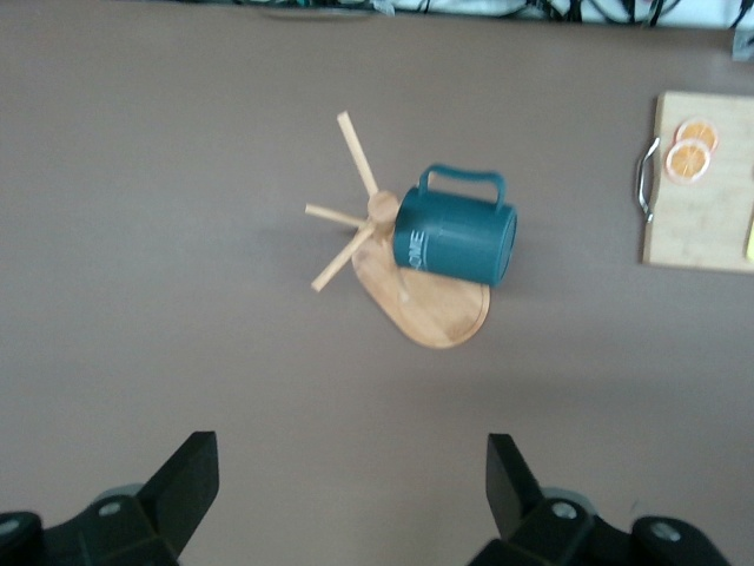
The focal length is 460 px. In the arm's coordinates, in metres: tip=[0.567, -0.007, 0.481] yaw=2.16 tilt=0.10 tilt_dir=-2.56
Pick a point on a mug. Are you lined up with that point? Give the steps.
Mug: pixel (456, 236)
Spot straight below the gripper: (374, 337)
Error right in the picture ≈ 0.078 m
Error up in the picture ≈ 0.109 m
Picture right, in the arm's axes = (cos(yaw), sin(yaw)) = (cos(2.16), sin(2.16)) = (-0.556, 0.831)
Picture up, in the arm's axes = (-sin(yaw), cos(yaw)) = (-0.831, -0.556)
Move = error right * picture right + error up * picture up = 0.078 * (-0.556, 0.831) + 0.109 * (-0.831, -0.556) = (-0.134, 0.004) m
New position = tip + move = (0.567, -0.007) + (-0.134, 0.004) = (0.433, -0.003) m
Distance to move = sqrt((-0.134)^2 + 0.004^2) = 0.134 m
Lined up (within 0.02 m)? 0.134 >= 0.02, so no
